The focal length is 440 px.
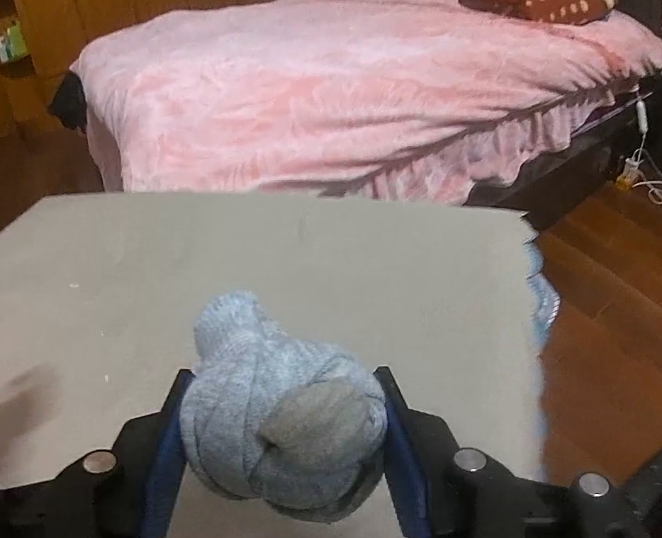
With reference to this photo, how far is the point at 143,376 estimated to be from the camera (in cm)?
26.4

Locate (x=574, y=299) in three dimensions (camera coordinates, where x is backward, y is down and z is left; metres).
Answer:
(-0.948, 0.074, -0.599)

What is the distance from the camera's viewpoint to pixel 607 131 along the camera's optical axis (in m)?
1.11

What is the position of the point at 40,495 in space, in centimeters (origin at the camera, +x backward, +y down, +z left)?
(-6.1, 4.4, 5.5)

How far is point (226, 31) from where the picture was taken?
122.8cm

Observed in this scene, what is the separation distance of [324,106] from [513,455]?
0.56m

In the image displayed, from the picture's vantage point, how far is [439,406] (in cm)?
23.4

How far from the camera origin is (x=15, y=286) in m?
0.35

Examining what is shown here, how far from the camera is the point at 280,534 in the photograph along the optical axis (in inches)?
7.19

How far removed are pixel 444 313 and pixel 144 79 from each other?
2.188 feet

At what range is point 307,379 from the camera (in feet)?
0.31

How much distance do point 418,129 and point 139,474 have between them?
0.70m

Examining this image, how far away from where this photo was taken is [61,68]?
7.638 feet

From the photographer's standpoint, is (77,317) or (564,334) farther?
(564,334)

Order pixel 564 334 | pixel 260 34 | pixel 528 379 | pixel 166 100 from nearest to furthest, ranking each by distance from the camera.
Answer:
pixel 528 379
pixel 166 100
pixel 564 334
pixel 260 34

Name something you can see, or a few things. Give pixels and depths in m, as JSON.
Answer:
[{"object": "balled-up grey-blue sock", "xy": [276, 414], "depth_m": 0.088}, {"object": "pink bed", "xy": [354, 95], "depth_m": 0.657}]

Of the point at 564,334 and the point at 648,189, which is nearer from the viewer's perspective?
the point at 564,334

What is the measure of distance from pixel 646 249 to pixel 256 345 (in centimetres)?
135.7
